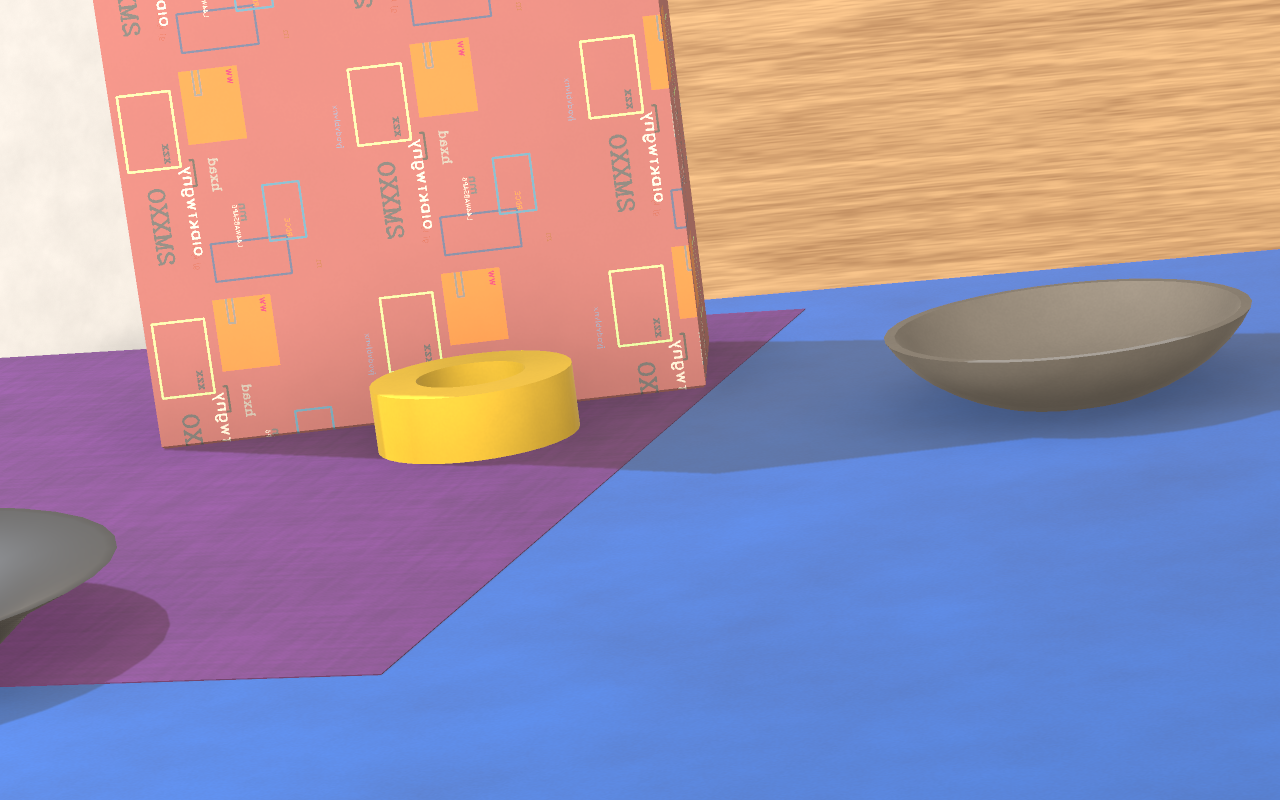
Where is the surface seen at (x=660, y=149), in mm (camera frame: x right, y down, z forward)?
(6, -73, 1147)

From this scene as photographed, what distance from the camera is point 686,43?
107.84 inches

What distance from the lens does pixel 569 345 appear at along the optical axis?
45.69 inches

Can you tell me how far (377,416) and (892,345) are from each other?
0.150 metres

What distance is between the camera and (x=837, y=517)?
39.10 inches

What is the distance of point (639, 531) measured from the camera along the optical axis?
1004 millimetres

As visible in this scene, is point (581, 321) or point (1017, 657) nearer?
point (1017, 657)

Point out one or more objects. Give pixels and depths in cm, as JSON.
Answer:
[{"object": "bowl", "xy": [1070, 333], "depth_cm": 113.4}]

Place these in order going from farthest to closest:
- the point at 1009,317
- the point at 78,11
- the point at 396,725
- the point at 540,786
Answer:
the point at 78,11
the point at 1009,317
the point at 396,725
the point at 540,786

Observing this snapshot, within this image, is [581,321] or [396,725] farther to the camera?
[581,321]

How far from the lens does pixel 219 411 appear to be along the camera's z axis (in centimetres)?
116.8

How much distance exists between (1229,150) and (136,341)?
2.612 m

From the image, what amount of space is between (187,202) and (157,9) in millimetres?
58

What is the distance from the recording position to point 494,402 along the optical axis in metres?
1.102

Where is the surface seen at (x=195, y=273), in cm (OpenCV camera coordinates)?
(-13.2, -3.8, 116.0)

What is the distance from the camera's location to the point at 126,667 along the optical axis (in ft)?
3.071

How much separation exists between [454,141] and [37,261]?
3883 mm

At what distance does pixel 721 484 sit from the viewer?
104.3 cm
